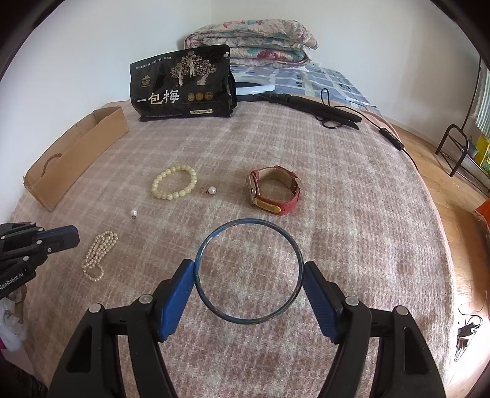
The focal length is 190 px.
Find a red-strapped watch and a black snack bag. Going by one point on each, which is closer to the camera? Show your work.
Red-strapped watch: at (278, 208), depth ≈ 17.6 cm
Black snack bag: at (193, 82), depth ≈ 29.0 cm
Compare the depths: 17.6 < 29.0
Answer: red-strapped watch
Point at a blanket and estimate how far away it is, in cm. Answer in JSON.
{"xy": [364, 219], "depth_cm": 18.1}
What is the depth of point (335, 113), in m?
0.32
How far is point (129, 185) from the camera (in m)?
0.22
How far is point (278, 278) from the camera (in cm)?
14.9
